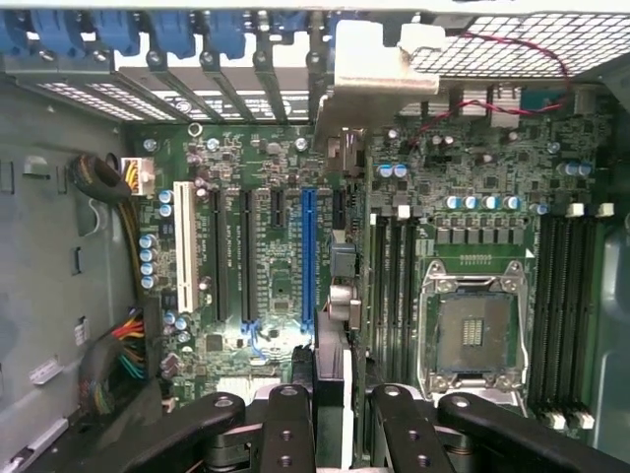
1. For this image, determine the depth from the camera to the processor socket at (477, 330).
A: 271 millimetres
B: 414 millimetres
A
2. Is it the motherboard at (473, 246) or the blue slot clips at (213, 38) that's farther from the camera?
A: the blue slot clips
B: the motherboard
B
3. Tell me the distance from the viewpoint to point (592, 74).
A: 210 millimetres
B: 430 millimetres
A
